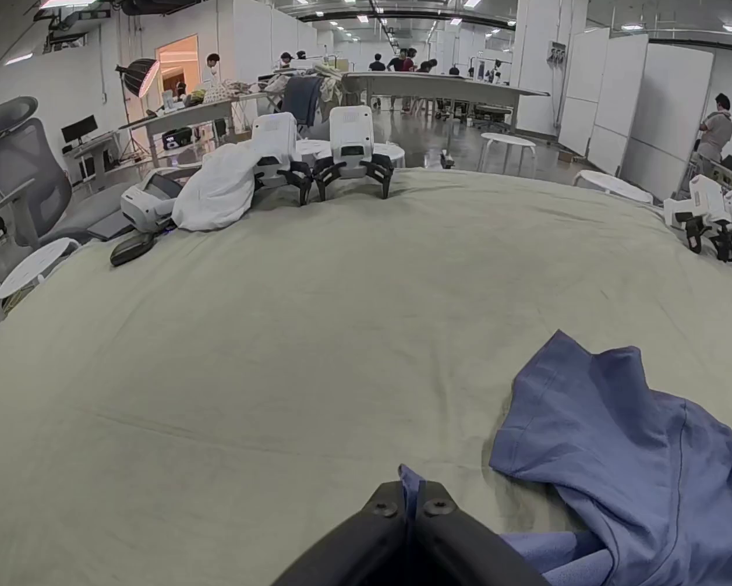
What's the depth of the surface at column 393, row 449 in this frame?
0.204 m.
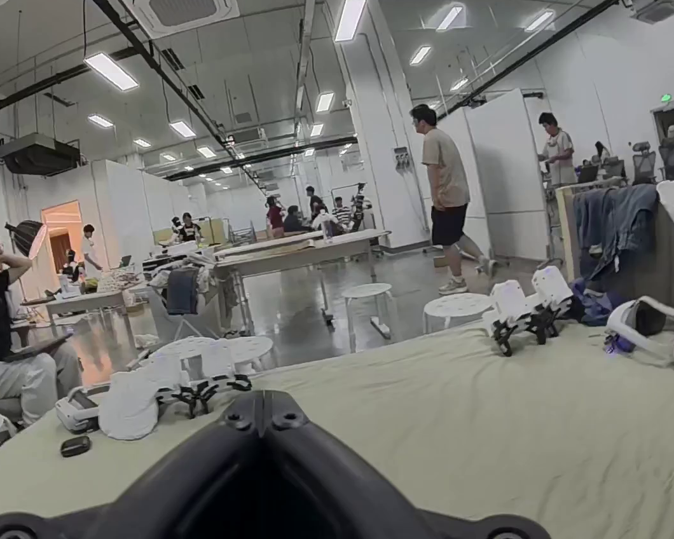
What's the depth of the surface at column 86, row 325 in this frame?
4.771 m.
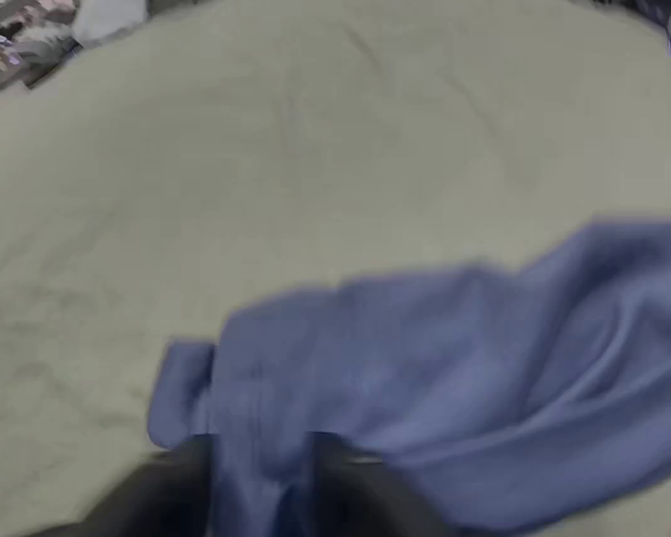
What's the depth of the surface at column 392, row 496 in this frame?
0.071 m.
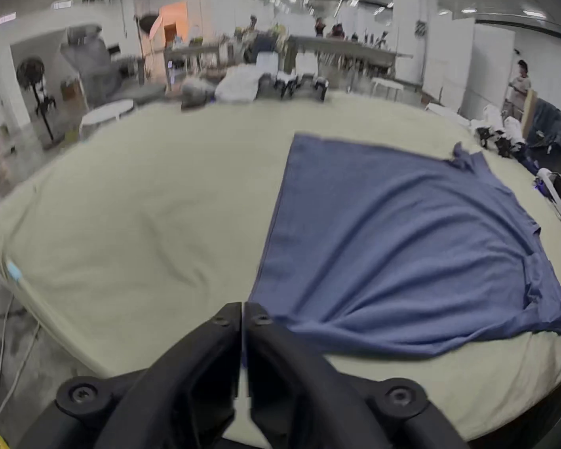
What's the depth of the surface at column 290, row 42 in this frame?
1.672 m.
